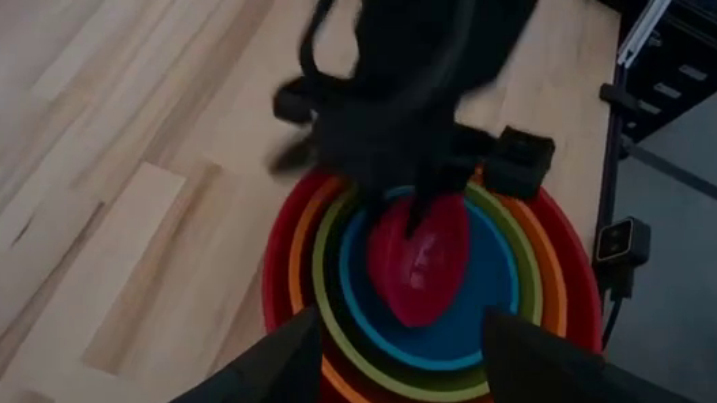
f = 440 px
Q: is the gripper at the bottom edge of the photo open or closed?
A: it's open
Q: Along the gripper's forward direction, how far do the fingertips have left to the blue bowl at [495, 278]? Answer in millimeters. No need to be exact. Don't use digits.
A: Two hundred forty-four millimetres
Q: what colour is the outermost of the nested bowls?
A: the outermost bowl is red.
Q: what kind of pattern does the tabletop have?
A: wood grain in long strips
